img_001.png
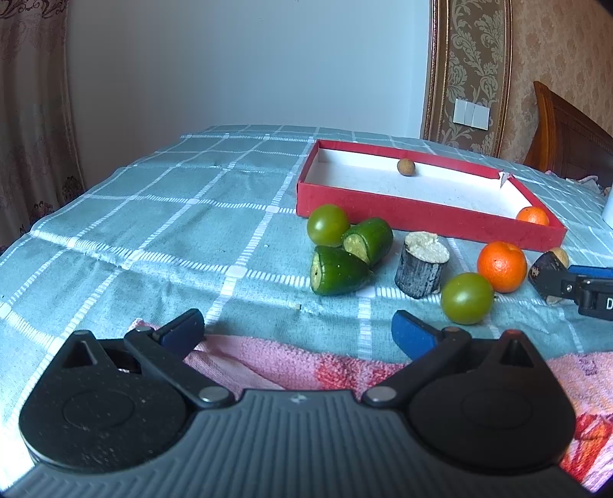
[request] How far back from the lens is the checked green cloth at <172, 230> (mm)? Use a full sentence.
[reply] The camera is separated from the checked green cloth at <172, 230> by 240 millimeters.
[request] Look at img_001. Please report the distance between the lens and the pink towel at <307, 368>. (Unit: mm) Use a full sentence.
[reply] Measured from the camera, the pink towel at <307, 368> is 124 millimeters away.
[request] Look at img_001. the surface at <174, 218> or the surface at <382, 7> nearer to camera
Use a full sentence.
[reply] Looking at the surface at <174, 218> and the surface at <382, 7>, the camera sits closer to the surface at <174, 218>.
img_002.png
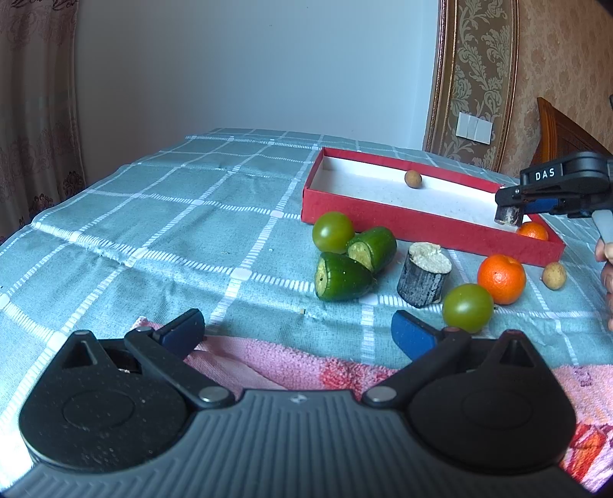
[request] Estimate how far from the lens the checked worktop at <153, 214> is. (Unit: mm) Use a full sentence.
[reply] From the lens, the checked worktop at <153, 214> is about 264 millimeters away.
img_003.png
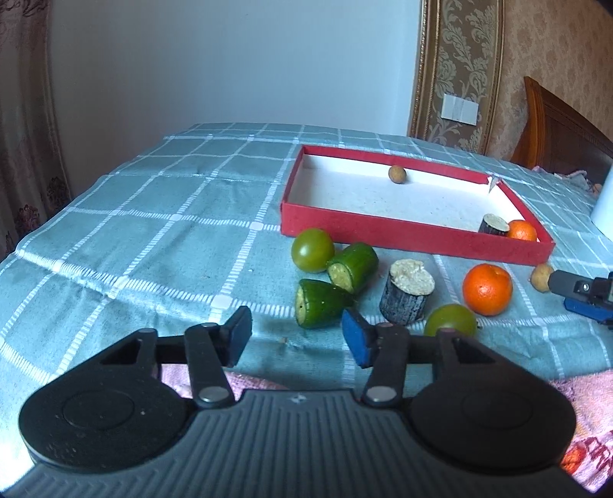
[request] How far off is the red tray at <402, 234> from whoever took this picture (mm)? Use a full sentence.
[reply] In this image, the depth of the red tray at <402, 234> is roughly 240 millimeters.
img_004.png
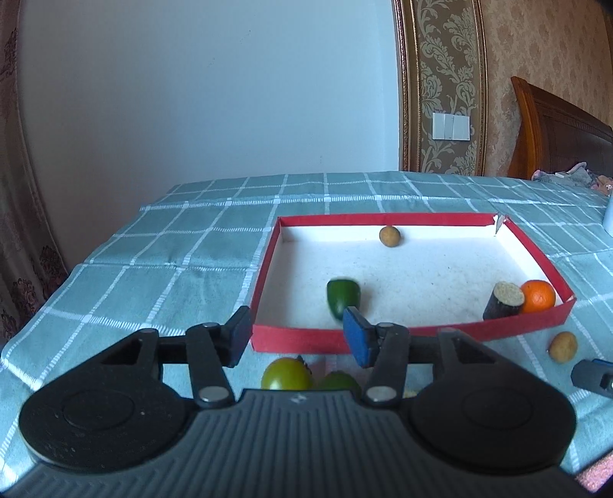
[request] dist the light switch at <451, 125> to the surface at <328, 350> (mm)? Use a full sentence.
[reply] In the real scene, the light switch at <451, 125> and the surface at <328, 350> are separated by 899 millimeters, point to point.
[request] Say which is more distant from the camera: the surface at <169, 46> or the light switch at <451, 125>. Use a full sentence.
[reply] Ranking the surface at <169, 46> and the light switch at <451, 125> by depth, the farther comes out as the light switch at <451, 125>.
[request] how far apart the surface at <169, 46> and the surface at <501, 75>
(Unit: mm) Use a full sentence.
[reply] The distance of the surface at <169, 46> from the surface at <501, 75> is about 1217 millimeters.
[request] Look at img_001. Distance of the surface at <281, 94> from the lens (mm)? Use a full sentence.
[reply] The surface at <281, 94> is at a depth of 807 millimeters.
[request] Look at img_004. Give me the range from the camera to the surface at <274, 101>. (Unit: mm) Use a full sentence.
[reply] The surface at <274, 101> is at a depth of 748 millimeters.
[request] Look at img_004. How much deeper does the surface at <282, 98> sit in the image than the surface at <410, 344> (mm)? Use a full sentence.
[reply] The difference in camera distance, the surface at <282, 98> minus the surface at <410, 344>, is 661 millimeters.
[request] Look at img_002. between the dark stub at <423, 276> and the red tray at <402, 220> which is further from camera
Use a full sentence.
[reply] Of the pair the dark stub at <423, 276> and the red tray at <402, 220>, the one farther out is the red tray.
